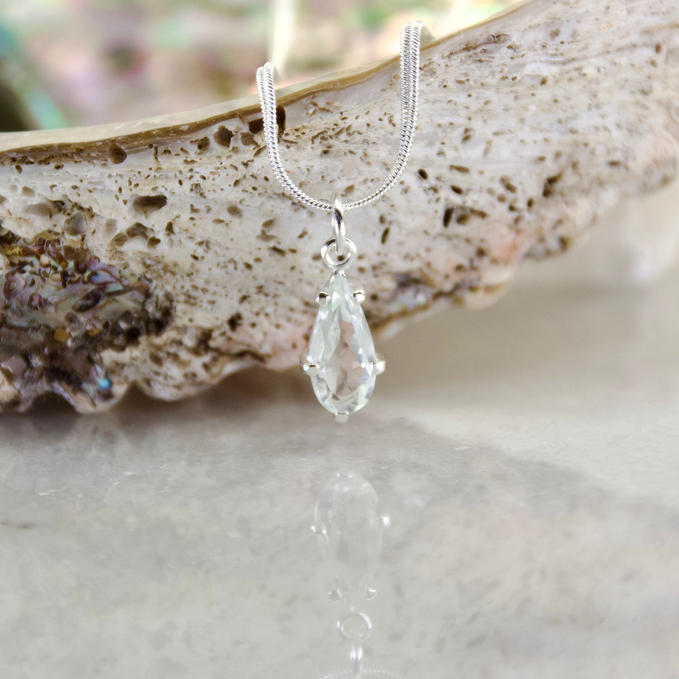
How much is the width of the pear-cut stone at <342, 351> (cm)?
Approx. 0.6 centimeters.
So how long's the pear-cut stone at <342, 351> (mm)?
Approx. 12 millimeters.
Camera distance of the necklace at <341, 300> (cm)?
Approx. 9.3 centimeters.
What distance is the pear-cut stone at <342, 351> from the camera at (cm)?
Approx. 9.3 centimeters.
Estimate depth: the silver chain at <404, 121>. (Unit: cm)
Approx. 9.2 centimeters.
